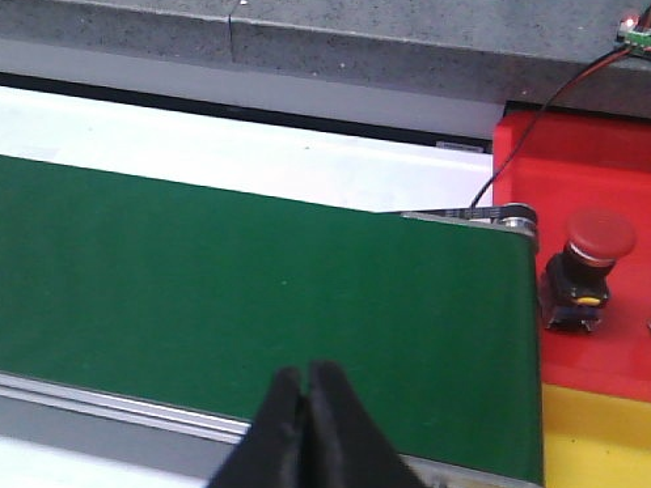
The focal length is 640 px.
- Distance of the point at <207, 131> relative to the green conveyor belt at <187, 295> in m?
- 0.248 metres
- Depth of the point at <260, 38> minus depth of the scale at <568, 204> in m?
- I can't see the scale here.
